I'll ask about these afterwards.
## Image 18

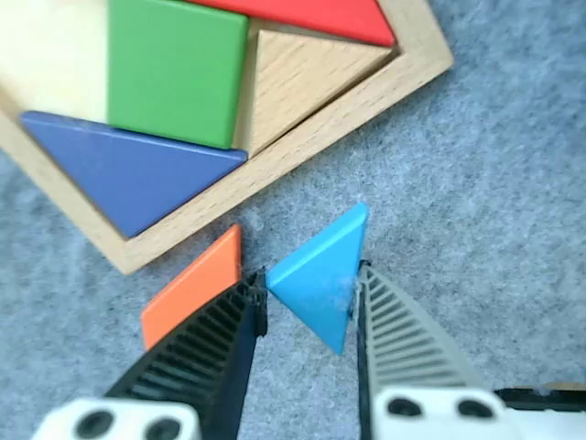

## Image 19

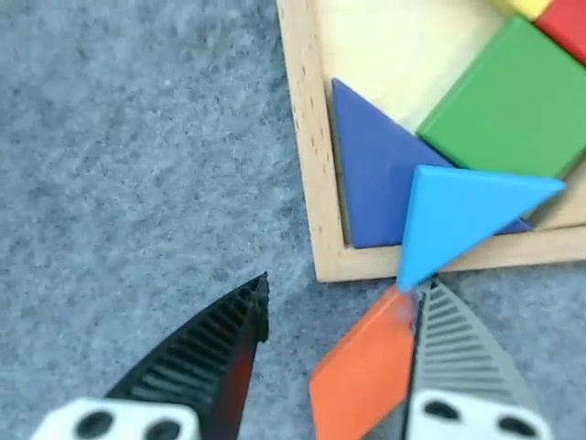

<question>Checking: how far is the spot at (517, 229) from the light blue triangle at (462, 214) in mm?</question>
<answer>19</answer>
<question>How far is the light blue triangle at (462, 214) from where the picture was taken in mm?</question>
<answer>106</answer>
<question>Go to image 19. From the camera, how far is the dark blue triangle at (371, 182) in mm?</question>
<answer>115</answer>
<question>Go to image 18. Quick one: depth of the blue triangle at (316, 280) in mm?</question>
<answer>120</answer>
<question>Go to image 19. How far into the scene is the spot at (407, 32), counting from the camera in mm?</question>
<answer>112</answer>
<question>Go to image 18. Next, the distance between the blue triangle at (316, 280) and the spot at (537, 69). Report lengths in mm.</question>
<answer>86</answer>
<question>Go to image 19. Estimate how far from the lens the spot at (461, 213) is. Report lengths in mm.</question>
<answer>106</answer>
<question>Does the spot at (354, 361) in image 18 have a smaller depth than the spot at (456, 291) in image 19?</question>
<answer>No</answer>
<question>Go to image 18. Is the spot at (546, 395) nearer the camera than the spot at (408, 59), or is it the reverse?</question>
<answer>spot at (408, 59)</answer>
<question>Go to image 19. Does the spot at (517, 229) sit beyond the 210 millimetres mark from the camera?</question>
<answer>No</answer>
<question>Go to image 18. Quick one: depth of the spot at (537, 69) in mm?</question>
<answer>116</answer>
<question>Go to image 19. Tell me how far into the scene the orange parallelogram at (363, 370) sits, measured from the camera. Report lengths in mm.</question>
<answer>129</answer>
